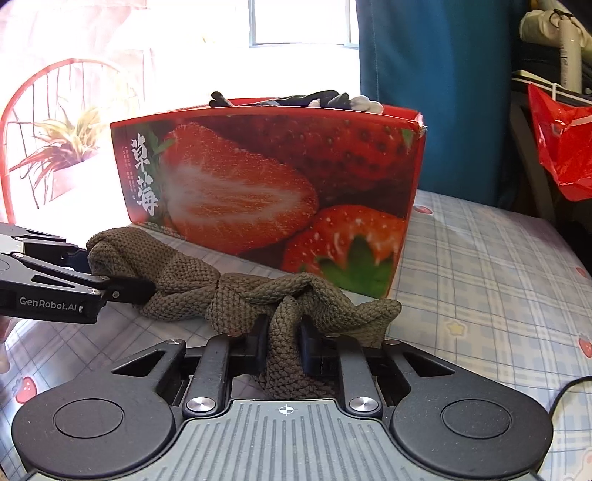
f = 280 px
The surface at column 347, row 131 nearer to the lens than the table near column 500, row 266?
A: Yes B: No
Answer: A
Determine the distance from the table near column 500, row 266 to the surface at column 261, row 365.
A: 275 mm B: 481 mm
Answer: A
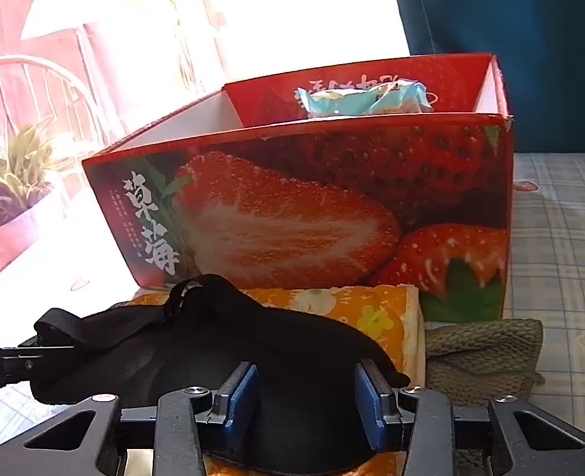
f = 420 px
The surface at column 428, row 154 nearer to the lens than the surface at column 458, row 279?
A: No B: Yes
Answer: B
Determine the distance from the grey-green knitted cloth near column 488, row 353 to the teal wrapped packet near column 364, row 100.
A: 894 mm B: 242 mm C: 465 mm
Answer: B
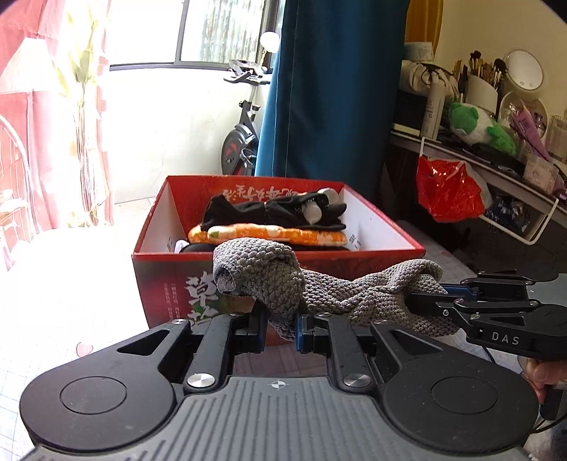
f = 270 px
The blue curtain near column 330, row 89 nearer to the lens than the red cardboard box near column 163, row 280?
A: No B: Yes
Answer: A
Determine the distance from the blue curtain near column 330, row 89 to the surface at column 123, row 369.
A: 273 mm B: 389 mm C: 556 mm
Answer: C
